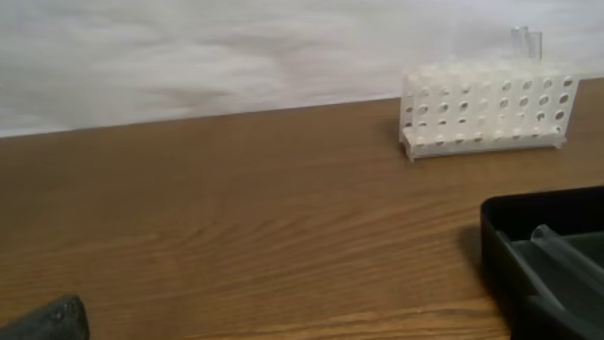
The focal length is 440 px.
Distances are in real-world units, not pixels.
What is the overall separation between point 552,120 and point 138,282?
1.468 feet

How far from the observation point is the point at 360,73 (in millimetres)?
628

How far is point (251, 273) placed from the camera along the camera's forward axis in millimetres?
355

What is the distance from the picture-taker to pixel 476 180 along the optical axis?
45.3 centimetres

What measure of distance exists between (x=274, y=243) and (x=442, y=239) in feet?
0.476

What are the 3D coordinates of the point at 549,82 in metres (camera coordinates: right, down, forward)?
(0.257, -0.090, 0.452)

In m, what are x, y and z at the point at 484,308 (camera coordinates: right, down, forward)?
(0.129, 0.098, 0.312)

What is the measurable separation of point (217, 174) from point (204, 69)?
0.184 meters

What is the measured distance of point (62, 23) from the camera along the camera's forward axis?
54.7cm

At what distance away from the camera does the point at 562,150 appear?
49.4cm

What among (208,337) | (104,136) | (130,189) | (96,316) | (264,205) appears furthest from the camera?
(104,136)

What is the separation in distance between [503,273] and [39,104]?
606 mm

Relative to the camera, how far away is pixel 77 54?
568 mm

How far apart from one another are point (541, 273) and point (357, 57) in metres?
0.382

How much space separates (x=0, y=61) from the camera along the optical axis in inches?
22.14

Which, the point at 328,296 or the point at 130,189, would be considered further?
the point at 130,189

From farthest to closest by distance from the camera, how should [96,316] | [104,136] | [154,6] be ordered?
[104,136] > [154,6] > [96,316]

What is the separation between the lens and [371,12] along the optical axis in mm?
584

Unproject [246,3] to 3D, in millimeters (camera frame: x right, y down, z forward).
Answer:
(-73, -215, 559)

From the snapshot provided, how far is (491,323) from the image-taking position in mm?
300

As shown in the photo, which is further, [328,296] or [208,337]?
[328,296]

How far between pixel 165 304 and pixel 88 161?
0.286 meters

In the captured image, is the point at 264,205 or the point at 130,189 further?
the point at 130,189
